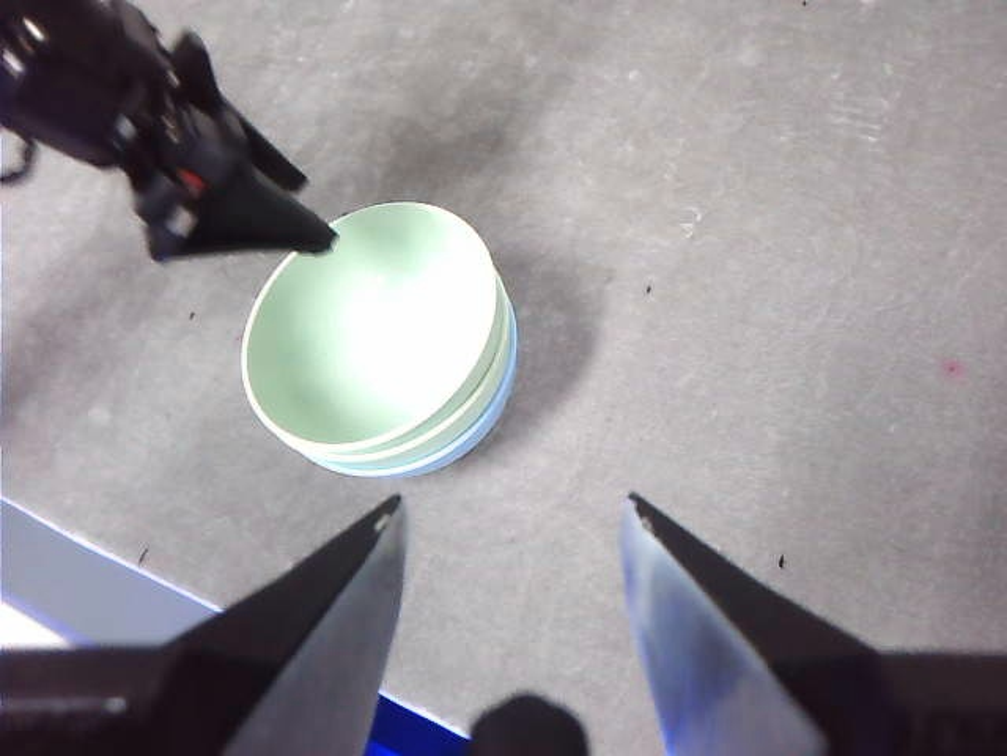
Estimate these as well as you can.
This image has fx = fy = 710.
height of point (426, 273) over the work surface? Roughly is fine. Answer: 0.05 m
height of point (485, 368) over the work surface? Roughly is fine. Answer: 0.07 m
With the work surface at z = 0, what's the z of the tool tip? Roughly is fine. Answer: 0.24 m
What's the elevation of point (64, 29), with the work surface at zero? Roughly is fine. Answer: 0.23 m
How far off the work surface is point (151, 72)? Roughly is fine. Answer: 0.20 m
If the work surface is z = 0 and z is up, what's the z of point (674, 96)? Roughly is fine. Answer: 0.00 m
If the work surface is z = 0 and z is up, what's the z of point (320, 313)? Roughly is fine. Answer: 0.06 m
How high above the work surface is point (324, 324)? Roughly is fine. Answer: 0.05 m
